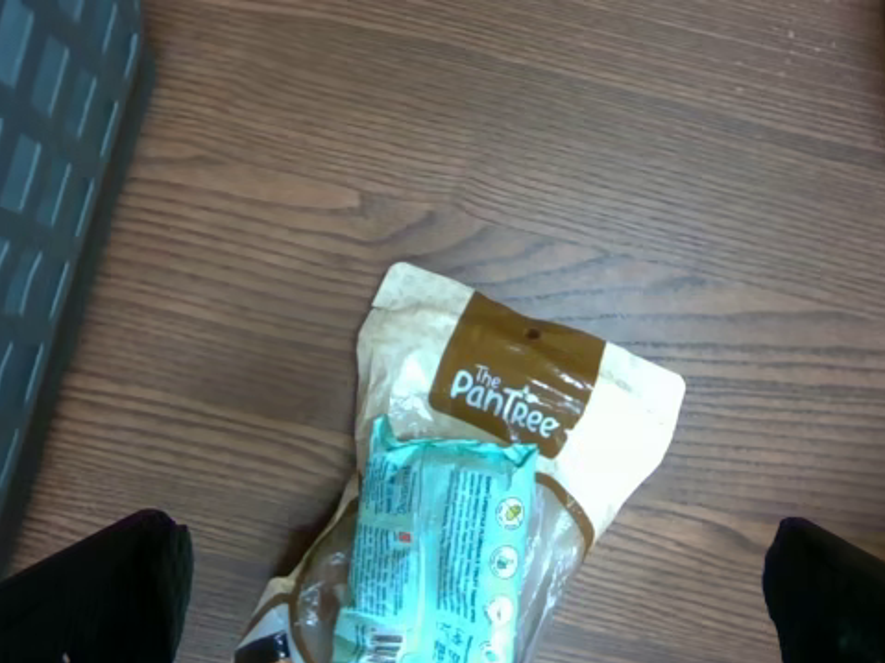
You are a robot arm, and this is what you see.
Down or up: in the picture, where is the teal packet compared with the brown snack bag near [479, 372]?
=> down
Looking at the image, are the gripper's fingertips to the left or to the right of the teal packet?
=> right
